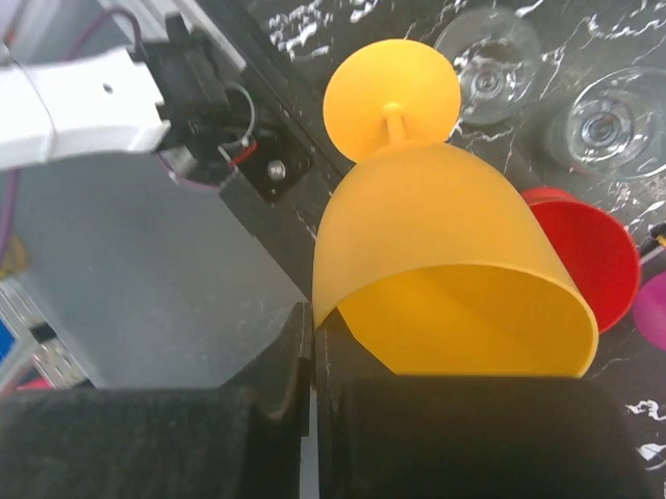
**Question:** Is it more than 4.1 inches from the camera to the surface at (434, 169)?
1) Yes 2) No
**Answer:** 1)

**Question:** For this image, determine the depth of the surface at (433, 188).
1) 17.4 inches 2) 9.5 inches 3) 5.1 inches
**Answer:** 3)

**Question:** depth from camera for the surface at (341, 127)
1) 97.3 inches 2) 9.7 inches 3) 45.1 inches 4) 20.9 inches
**Answer:** 2)

**Question:** What's the z-distance of the surface at (160, 283) from the camera?
1) 11.3 inches 2) 16.0 inches 3) 22.6 inches 4) 32.1 inches
**Answer:** 3)

**Question:** What distance separates the surface at (359, 219) from the camera?
1) 5.2 inches 2) 18.4 inches 3) 34.7 inches 4) 9.8 inches
**Answer:** 1)

